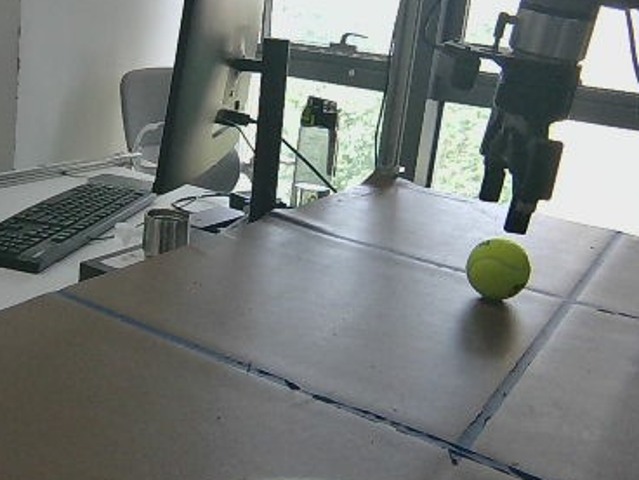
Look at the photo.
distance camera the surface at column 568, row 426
Maybe 64.9 cm.
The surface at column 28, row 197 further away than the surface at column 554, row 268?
yes
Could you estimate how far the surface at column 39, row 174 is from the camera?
Its depth is about 156.1 cm.
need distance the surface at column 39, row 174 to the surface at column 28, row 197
Somewhere around 17.5 cm.
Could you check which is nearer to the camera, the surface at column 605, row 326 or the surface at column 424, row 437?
It looks like the surface at column 424, row 437 is nearer.
